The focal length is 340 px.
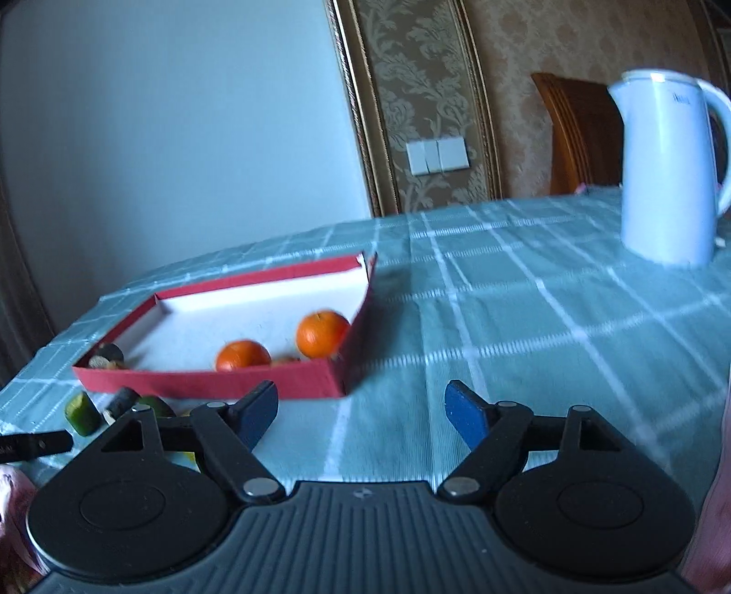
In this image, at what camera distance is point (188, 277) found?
1.928 ft

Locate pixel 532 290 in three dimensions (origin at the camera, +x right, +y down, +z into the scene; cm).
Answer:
(16.2, -1.5, 29.8)

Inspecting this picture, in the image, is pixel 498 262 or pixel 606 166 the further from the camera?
pixel 606 166

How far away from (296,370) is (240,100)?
2.838ft

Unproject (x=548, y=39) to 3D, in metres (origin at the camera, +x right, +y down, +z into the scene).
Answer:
(0.647, -0.926, 0.782)

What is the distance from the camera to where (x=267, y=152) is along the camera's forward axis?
2.752ft

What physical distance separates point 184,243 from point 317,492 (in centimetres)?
100.4

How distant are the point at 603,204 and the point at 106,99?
1317 mm

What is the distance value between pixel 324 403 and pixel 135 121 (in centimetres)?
100.7

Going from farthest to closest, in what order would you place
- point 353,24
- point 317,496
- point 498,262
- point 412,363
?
point 353,24, point 498,262, point 412,363, point 317,496

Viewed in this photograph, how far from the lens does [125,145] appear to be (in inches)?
29.24

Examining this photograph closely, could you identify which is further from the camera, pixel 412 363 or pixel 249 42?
pixel 249 42

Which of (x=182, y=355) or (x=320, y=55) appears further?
(x=320, y=55)

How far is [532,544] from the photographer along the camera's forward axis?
0.04m

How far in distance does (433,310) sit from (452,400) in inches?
7.19

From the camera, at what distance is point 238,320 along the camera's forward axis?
361mm

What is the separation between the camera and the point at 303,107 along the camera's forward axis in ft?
2.64

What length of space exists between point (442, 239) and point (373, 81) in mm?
550

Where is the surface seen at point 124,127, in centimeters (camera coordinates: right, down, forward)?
(-70.1, -52.2, 72.0)

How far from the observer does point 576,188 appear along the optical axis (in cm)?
85.4

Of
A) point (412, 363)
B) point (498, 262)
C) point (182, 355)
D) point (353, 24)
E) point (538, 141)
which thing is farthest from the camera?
point (538, 141)

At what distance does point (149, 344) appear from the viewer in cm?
35.5

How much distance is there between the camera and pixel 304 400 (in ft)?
0.74
